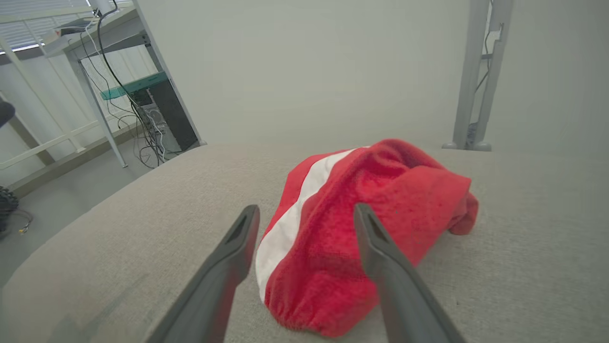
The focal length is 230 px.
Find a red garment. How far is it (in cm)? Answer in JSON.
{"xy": [318, 291], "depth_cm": 15.0}
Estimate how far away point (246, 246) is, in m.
0.083
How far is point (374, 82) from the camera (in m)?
0.596
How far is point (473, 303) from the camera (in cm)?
16.2
